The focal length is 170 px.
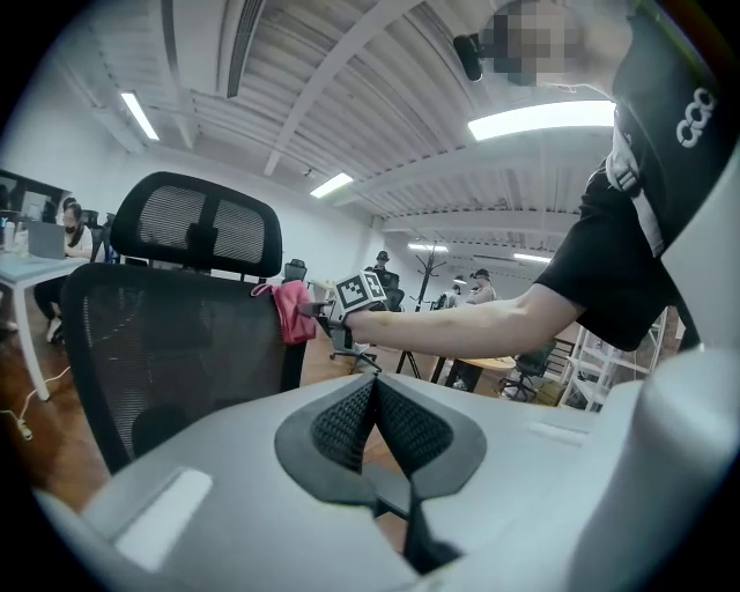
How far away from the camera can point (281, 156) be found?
8.260ft

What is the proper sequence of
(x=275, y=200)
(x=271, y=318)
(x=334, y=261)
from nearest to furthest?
(x=271, y=318)
(x=275, y=200)
(x=334, y=261)

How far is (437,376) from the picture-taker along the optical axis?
186.6 centimetres

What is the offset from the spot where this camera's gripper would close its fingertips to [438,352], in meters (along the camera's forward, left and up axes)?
(0.170, -0.103, -0.049)

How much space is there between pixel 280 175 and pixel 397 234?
10.500ft

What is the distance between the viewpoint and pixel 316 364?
6.169ft

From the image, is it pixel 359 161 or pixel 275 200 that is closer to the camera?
pixel 359 161

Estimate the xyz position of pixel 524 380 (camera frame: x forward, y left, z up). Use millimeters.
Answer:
(2098, -2397, -1421)

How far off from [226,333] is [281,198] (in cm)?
389.4

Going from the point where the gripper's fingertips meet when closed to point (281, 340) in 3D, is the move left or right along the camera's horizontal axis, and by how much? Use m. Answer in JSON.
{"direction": "left", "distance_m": 0.214}

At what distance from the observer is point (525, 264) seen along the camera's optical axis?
150.89 inches

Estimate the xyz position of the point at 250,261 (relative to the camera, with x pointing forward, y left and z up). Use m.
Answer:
(0.316, 0.256, 0.063)

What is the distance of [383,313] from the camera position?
322mm

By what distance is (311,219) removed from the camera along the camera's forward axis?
12.034ft

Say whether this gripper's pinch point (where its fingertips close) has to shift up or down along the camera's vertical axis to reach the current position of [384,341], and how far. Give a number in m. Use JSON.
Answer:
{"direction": "down", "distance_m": 0.038}

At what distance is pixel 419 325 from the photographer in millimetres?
291

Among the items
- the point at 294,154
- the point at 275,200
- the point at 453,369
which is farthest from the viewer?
the point at 275,200

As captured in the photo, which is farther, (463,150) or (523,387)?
(523,387)

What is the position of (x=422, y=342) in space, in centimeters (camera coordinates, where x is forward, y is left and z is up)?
(28.5, -8.3, -8.6)

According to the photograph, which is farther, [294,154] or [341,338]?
[294,154]

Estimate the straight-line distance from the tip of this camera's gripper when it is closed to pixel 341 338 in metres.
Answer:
0.253

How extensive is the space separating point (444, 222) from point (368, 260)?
2.216 m

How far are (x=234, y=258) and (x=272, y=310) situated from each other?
5.32 inches

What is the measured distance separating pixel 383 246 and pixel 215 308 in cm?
498.2

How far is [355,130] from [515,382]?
4384 millimetres

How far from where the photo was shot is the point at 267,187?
2.911m

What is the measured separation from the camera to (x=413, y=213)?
3.912 meters
